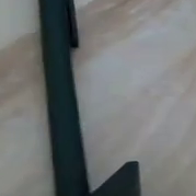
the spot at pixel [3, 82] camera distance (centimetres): 11.1
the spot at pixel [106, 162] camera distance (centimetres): 9.8
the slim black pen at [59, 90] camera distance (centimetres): 10.6
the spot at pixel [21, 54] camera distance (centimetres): 11.7
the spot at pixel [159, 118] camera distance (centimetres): 10.7
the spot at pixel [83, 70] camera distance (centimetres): 11.4
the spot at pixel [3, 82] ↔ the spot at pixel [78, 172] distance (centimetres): 3.7
